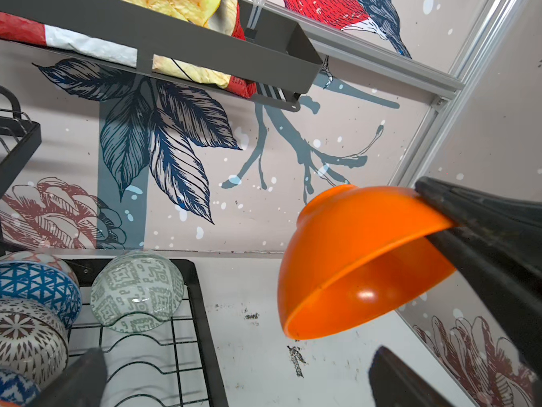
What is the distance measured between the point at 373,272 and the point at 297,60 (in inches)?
8.95

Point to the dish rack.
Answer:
(210,344)

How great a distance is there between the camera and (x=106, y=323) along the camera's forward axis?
1.088ft

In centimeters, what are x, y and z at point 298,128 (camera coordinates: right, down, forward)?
(4.9, -14.0, 55.0)

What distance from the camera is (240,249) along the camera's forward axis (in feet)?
2.080

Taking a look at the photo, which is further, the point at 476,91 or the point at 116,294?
the point at 476,91

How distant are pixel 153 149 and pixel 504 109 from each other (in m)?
0.631

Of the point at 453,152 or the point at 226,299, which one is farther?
the point at 453,152

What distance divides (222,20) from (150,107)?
20.6 cm

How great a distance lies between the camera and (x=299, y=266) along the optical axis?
13.2cm

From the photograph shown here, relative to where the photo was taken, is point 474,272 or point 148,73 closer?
point 474,272

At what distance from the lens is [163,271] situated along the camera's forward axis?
0.389 meters

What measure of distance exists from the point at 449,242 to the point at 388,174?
2.028 feet

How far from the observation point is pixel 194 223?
55.7 cm

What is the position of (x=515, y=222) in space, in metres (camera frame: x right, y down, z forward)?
(0.082, 0.006, 0.104)

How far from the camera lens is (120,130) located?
0.421m

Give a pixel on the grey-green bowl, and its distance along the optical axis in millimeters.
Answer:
(137, 290), 383 millimeters

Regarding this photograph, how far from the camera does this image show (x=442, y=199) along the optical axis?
118mm

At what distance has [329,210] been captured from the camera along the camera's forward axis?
0.461 ft

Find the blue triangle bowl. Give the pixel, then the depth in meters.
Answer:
[20, 286], 0.254 meters
